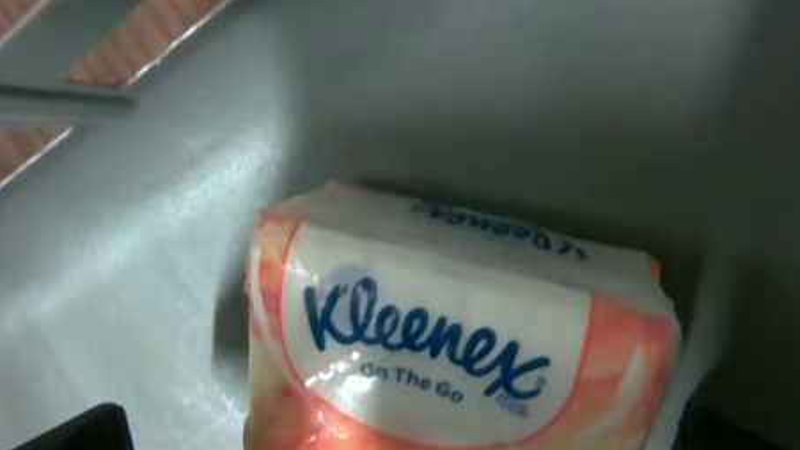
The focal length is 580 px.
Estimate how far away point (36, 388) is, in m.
0.125
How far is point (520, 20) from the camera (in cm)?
8.6
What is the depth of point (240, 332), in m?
0.110
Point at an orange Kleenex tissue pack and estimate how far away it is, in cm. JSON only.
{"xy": [463, 333], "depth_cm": 6.7}
